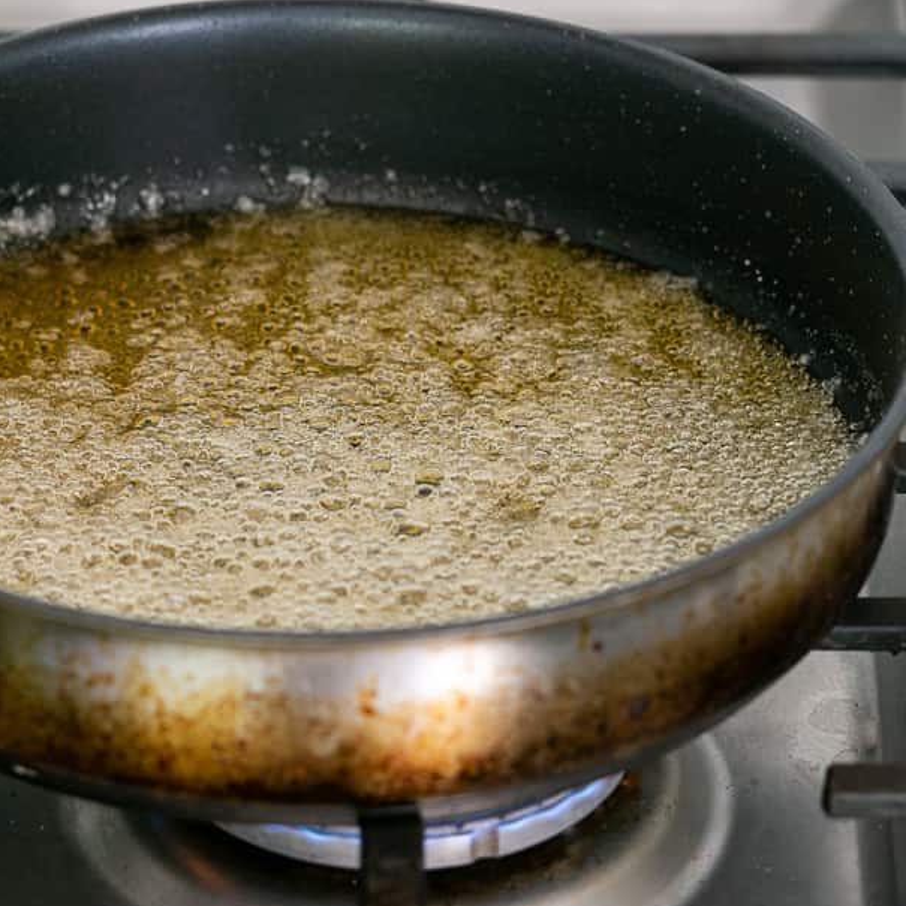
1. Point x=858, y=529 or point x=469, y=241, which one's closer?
point x=858, y=529
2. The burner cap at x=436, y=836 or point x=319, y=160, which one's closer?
the burner cap at x=436, y=836
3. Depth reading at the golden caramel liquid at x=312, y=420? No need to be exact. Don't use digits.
thirty-four inches
